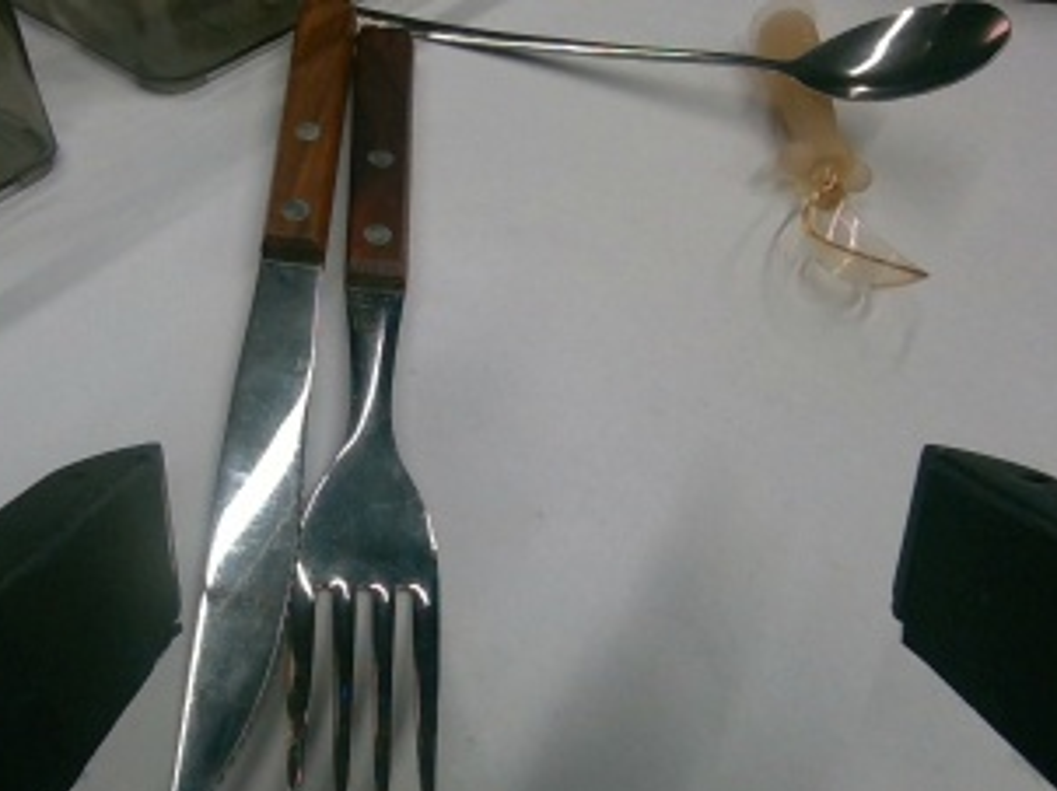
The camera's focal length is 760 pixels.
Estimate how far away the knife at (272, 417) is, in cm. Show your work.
Real span ~ 1.3 cm
Edges: (229, 411), (302, 422)
Span in pixels = sqrt((302 - 229)**2 + (422 - 411)**2) = 74 px
Distance = focal length * real span / span in pixels = 760 * 1.3 / 74 = 13.4 cm
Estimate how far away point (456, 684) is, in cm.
12.1
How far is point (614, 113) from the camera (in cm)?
22.1
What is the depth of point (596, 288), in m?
0.178
